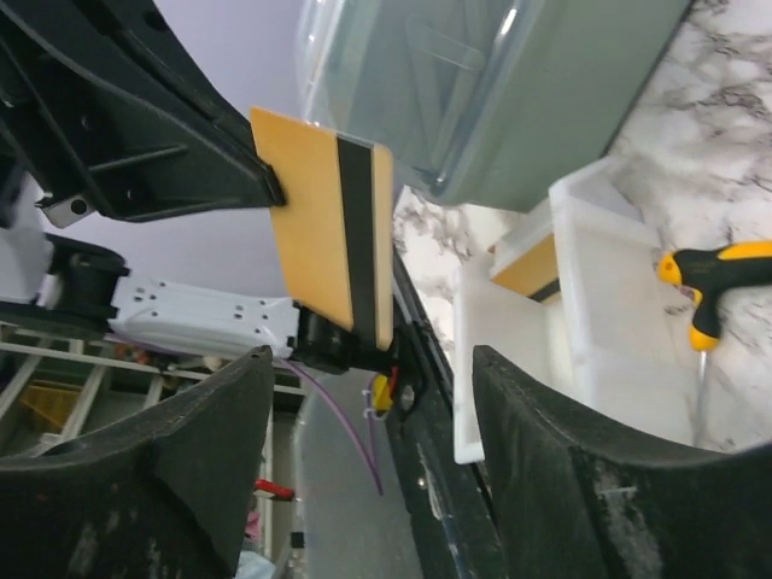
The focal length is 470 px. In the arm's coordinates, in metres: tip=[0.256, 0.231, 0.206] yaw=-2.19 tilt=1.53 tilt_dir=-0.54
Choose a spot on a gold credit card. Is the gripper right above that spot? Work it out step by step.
Gold credit card: at (333, 223)
Going straight down, the gripper lands at: (760, 434)
Offset right in the image ~ 0.014 m (measured in the arm's xy plane; from this camera angle, the point appears left of the landing spot)
Offset up in the image ~ 0.038 m
Image right, in the arm's axes = (cos(yaw), sin(yaw)) = (cos(-2.19), sin(-2.19)) = (-0.580, -0.814)
Image up, in the arm's axes = (-sin(yaw), cos(yaw)) = (0.814, -0.580)
Move = offset right * image right + offset up * image up = 0.014 * (-0.580, -0.814) + 0.038 * (0.814, -0.580) = (0.023, -0.033) m
New position = tip + move = (0.256, 0.231) + (0.023, -0.033) = (0.279, 0.198) m
Distance to move = sqrt(0.023**2 + (-0.033)**2) = 0.040 m
Lined up (within 0.02 m)? 0.040 >= 0.02, so no
